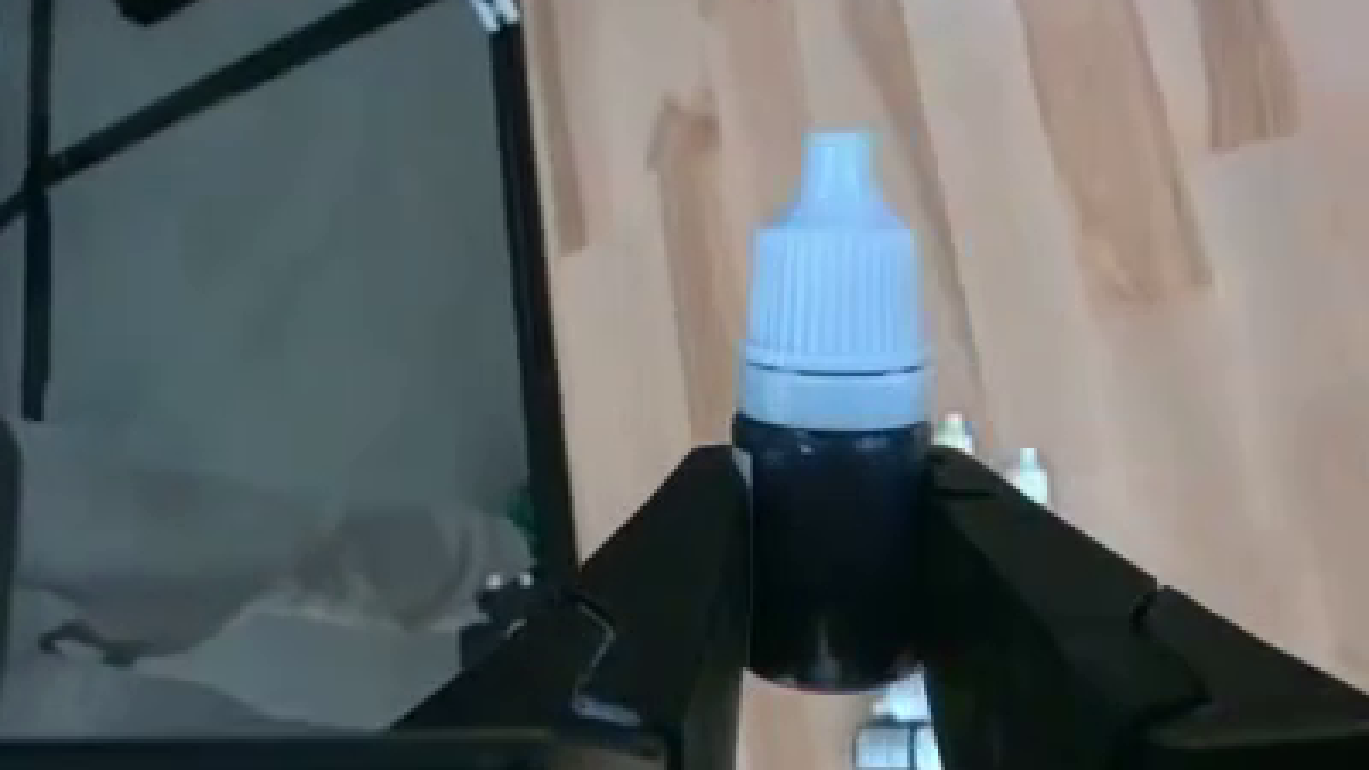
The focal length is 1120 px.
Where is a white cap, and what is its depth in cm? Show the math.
Pixel: (833, 357)
Edges: (835, 135), (835, 429)
Size in the image = 429 - 135 = 294 px
True size ~ 2.5 cm
Distance from the camera = focal length * true size / size in the image = 1120 * 2.5 / 294 = 9.5 cm
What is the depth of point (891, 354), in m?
0.094
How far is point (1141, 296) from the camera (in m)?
0.398
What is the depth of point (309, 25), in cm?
189.2
